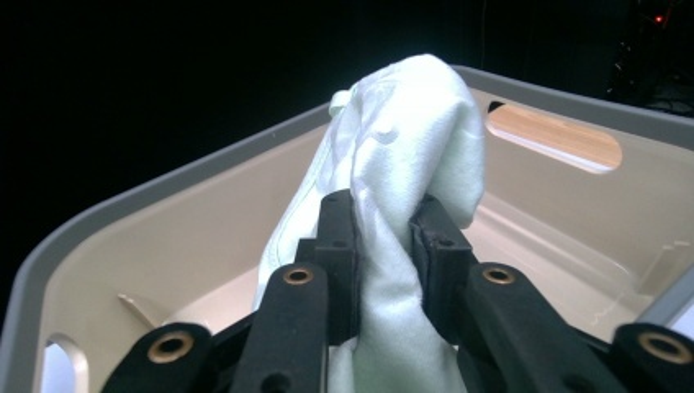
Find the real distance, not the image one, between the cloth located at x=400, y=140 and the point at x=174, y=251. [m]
Just about 0.178 m.
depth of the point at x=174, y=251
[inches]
That's 8.3 in.
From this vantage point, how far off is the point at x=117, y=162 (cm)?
The camera is 79.6 cm from the point at x=117, y=162.
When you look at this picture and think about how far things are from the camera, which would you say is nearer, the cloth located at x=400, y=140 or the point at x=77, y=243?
That's the cloth located at x=400, y=140.
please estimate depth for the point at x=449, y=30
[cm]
The depth is 116.7 cm.
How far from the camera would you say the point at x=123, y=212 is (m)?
Somewhere near 0.188 m.
